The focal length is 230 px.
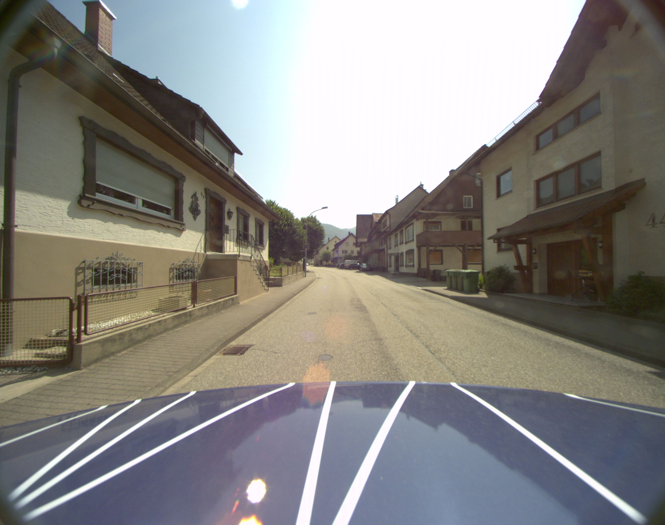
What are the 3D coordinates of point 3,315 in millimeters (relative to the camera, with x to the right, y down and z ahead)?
(-4273, 646, 3018)

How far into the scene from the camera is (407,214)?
120 feet

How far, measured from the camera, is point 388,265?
36.5m

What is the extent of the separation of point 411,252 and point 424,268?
2.30m

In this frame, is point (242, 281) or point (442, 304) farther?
point (442, 304)

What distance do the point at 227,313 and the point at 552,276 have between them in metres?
12.0

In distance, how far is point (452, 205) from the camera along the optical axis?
21933 mm

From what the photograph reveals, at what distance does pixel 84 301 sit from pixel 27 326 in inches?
34.7

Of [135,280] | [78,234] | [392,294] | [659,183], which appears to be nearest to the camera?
[78,234]

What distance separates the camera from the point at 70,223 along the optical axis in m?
4.18

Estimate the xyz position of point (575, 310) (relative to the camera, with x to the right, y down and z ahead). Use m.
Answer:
(7.25, 1.36, 7.00)

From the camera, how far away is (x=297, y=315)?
7755mm

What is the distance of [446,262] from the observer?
21971mm

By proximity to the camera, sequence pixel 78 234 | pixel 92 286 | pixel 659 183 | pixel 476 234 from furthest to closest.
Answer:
pixel 476 234, pixel 659 183, pixel 92 286, pixel 78 234

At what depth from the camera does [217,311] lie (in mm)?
6714

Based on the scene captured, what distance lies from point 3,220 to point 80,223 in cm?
109

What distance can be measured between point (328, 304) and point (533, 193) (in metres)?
9.52

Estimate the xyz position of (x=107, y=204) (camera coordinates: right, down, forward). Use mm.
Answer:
(-4898, -1315, 5057)

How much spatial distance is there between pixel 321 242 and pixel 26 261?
3835cm

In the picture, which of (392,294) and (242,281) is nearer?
(242,281)

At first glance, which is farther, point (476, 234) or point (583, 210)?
point (476, 234)

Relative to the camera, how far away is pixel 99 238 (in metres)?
4.67

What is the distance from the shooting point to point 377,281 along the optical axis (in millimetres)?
21138
